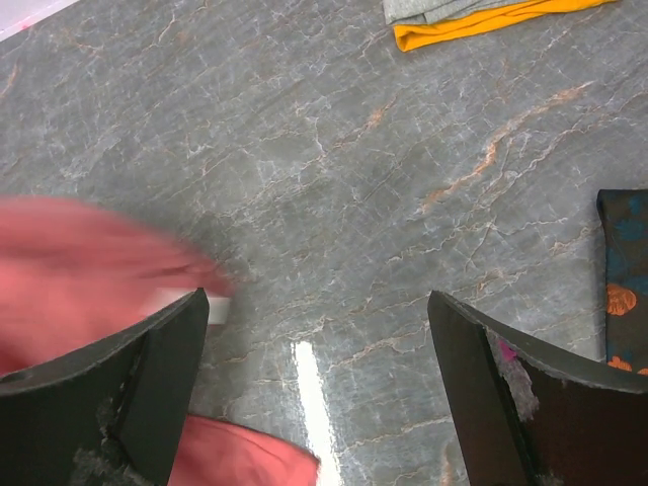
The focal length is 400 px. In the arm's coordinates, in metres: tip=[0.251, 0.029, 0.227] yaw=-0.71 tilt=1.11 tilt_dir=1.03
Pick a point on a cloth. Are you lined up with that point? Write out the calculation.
Cloth: at (484, 20)
Going straight down, the gripper lands at: (399, 316)
Offset right in the image ~ 0.094 m
Offset up in the image ~ 0.265 m
Image right, in the arm's axes = (cos(yaw), sin(yaw)) = (cos(-0.71), sin(-0.71)) = (0.758, -0.652)
Image up, in the arm's axes = (-sin(yaw), cos(yaw)) = (0.652, 0.758)
Move = offset right * image right + offset up * image up = 0.094 * (0.758, -0.652) + 0.265 * (0.652, 0.758) = (0.244, 0.140) m
Goal = tip + move = (0.251, 0.029) + (0.244, 0.140) = (0.495, 0.169) m
Distance to move = sqrt(0.244**2 + 0.140**2) = 0.281 m
Lined up (within 0.02 m)? 0.281 >= 0.02, so no
